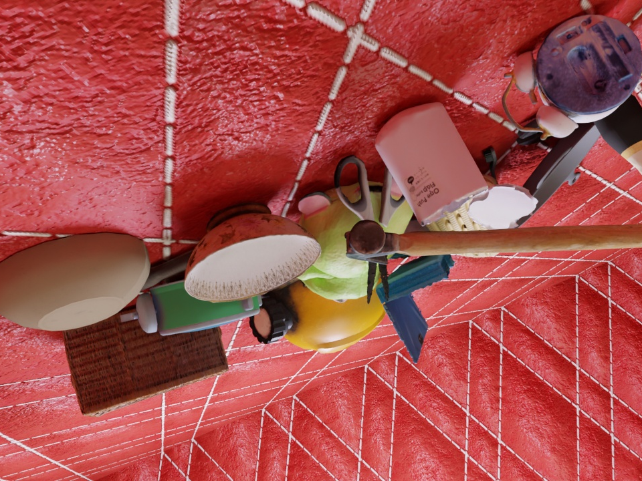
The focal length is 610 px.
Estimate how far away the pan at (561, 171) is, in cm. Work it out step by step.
Endpoints: (599, 132), (536, 210)
True size ≈ 14.2 cm
Size in pixels = √((599 - 536)² + (210 - 132)²) = 100 px
Distance from the camera = focal length × true size / size in pixels = 610 × 14.2 / 100 = 86.6 cm
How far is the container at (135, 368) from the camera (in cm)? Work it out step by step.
Endpoints: (71, 381), (221, 329)
True size ≈ 21.4 cm
Size in pixels = √((221 - 71)² + (381 - 329)²) = 159 px
Distance from the camera = focal length × true size / size in pixels = 610 × 21.4 / 159 = 82.1 cm
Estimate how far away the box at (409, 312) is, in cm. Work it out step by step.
Endpoints: (450, 255), (412, 359)
True size ≈ 15.3 cm
Size in pixels = √((450 - 412)² + (359 - 255)²) = 111 px
Distance from the camera = focal length × true size / size in pixels = 610 × 15.3 / 111 = 84.1 cm
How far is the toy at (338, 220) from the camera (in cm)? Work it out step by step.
Endpoints: (378, 182), (311, 291)
True size ≈ 15.2 cm
Size in pixels = √((378 - 311)² + (291 - 182)²) = 128 px
Distance from the camera = focal length × true size / size in pixels = 610 × 15.2 / 128 = 72.4 cm
